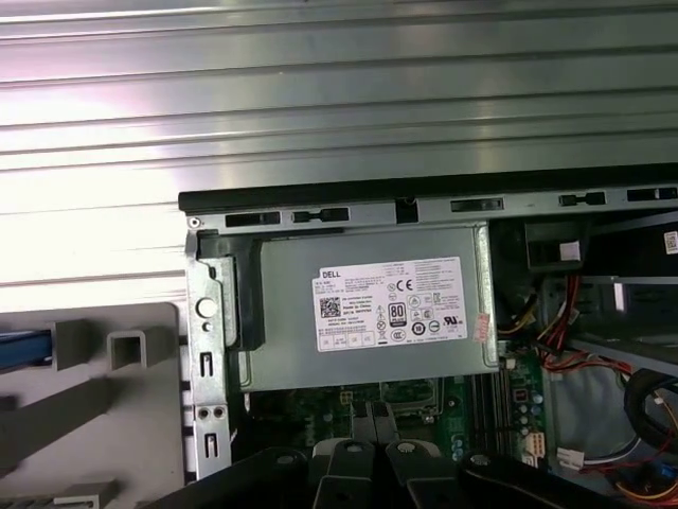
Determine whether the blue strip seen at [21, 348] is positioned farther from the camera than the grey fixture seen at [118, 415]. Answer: no
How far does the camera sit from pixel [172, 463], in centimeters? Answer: 35.8 cm
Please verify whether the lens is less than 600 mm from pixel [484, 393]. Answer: yes
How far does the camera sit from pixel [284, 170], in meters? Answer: 0.377 m
